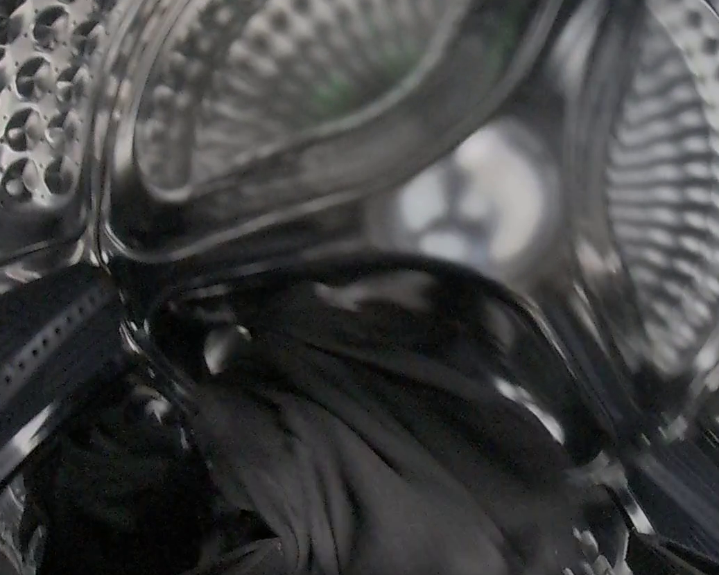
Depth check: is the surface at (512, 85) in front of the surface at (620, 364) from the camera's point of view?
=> yes
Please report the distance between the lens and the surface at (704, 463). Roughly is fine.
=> Estimated at 16 cm.
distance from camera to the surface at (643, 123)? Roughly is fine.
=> I'd estimate 18 cm.
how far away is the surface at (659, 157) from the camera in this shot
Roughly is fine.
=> 18 cm, roughly.
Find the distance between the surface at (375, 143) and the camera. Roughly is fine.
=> 18 cm or so.
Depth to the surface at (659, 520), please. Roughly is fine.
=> It's 15 cm away.
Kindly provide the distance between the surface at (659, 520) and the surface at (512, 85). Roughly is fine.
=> Best guess: 29 cm.
